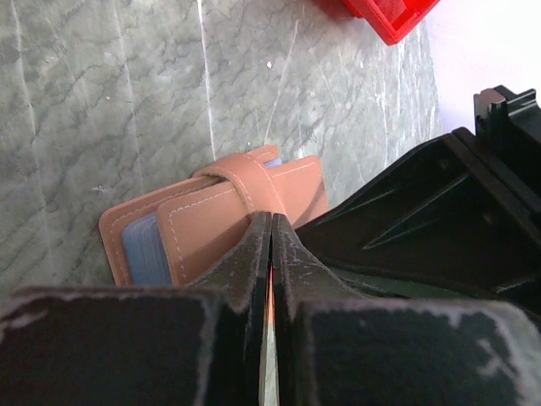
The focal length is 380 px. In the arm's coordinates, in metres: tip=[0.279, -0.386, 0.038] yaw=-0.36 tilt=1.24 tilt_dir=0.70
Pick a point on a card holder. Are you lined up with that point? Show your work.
Card holder: at (213, 226)
Going straight down, the gripper lands at: (277, 223)
Error right in the image ≈ -0.028 m
Error up in the image ≈ -0.001 m
Image right, in the arm's axes = (cos(yaw), sin(yaw)) = (cos(-0.36), sin(-0.36)) = (0.936, -0.352)
Image up, in the arm's axes = (-sin(yaw), cos(yaw)) = (0.352, 0.936)
Move = error right × image right + error up × image up = -0.028 × (0.936, -0.352) + (-0.001) × (0.352, 0.936) = (-0.027, 0.009) m
Goal = tip + move = (0.279, -0.386) + (-0.027, 0.009) = (0.252, -0.377) m
Distance to move = √((-0.027)² + 0.009²) = 0.028 m
Lined up (within 0.02 m)? 0.028 ≥ 0.02, so no
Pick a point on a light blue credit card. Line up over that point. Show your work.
Light blue credit card: at (143, 249)
Going straight down, the gripper lands at: (277, 223)
Error right in the image ≈ -0.046 m
Error up in the image ≈ -0.009 m
Image right, in the arm's axes = (cos(yaw), sin(yaw)) = (cos(-0.36), sin(-0.36)) = (0.936, -0.352)
Image up, in the arm's axes = (-sin(yaw), cos(yaw)) = (0.352, 0.936)
Move = error right × image right + error up × image up = -0.046 × (0.936, -0.352) + (-0.009) × (0.352, 0.936) = (-0.046, 0.008) m
Goal = tip + move = (0.279, -0.386) + (-0.046, 0.008) = (0.233, -0.378) m
Distance to move = √((-0.046)² + 0.008²) = 0.047 m
Lined up to begin with (within 0.02 m)? 0.047 ≥ 0.02, so no
